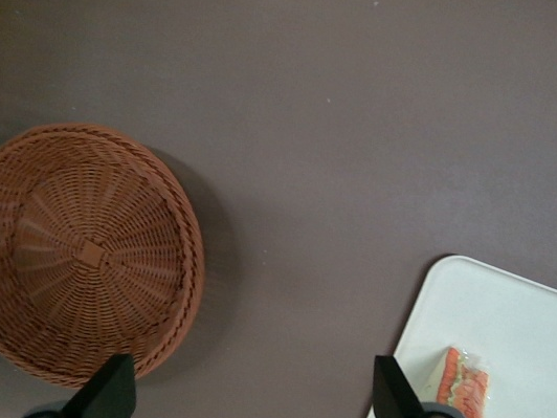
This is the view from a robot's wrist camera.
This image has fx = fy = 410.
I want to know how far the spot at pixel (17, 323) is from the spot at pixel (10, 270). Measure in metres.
roughly 0.064 metres
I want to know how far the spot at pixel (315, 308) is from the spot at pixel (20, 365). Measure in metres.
roughly 0.342 metres
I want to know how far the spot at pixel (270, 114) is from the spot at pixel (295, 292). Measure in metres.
roughly 0.204 metres
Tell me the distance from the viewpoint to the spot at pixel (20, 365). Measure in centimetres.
roughly 45.7 centimetres
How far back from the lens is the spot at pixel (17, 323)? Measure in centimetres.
roughly 48.0 centimetres
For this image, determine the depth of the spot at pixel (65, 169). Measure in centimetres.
roughly 48.1 centimetres
